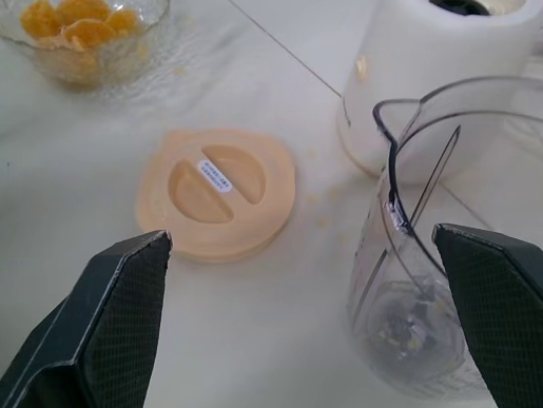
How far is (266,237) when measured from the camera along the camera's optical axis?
32.5cm

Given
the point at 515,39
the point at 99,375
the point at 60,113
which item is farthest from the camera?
the point at 60,113

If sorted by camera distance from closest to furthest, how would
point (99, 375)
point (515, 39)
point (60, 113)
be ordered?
point (99, 375) → point (515, 39) → point (60, 113)

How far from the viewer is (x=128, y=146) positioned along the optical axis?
1.274 feet

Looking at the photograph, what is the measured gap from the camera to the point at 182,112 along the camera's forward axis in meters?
0.420

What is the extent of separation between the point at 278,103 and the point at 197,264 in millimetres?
200

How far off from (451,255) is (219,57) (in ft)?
1.418

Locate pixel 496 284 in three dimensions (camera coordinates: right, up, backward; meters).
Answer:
(0.041, -0.015, -0.076)

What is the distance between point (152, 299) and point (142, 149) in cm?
32.4

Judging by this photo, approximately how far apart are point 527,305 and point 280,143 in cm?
34.5

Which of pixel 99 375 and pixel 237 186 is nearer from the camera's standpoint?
pixel 99 375

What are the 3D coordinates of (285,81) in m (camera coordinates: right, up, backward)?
(0.015, 0.132, -0.458)

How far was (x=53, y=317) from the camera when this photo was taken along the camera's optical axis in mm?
62

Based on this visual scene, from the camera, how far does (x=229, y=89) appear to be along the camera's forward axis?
1.460 feet

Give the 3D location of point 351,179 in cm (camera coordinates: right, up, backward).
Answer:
(7.2, 2.1, -38.0)

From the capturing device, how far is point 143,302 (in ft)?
0.261

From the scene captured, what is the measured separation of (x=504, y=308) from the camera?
2.88 inches

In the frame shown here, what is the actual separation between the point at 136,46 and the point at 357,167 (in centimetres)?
24.4

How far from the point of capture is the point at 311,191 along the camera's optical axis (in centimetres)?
37.0

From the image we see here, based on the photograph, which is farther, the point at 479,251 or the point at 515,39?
the point at 515,39

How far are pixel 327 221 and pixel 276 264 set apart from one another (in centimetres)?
5.9

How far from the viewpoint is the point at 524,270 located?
7.0cm

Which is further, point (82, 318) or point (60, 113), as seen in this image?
point (60, 113)
